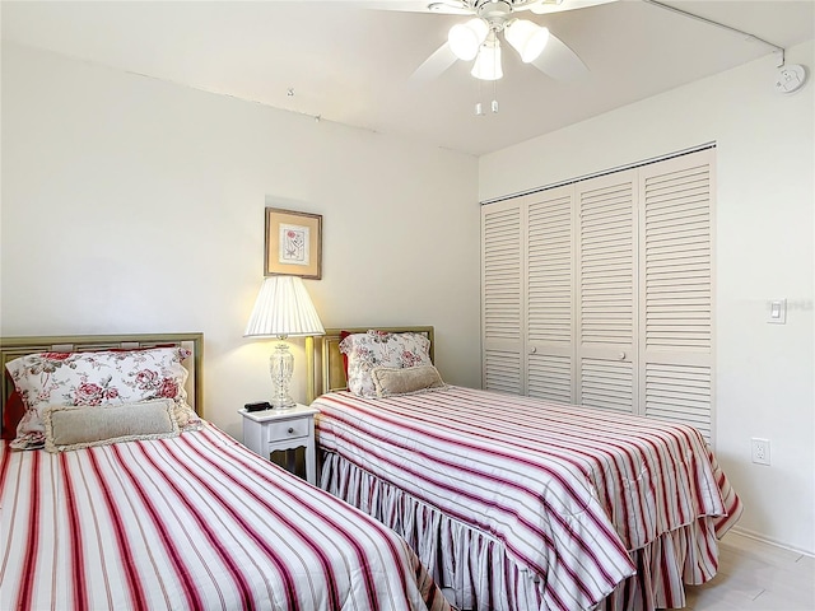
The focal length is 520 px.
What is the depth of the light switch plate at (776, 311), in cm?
256.6
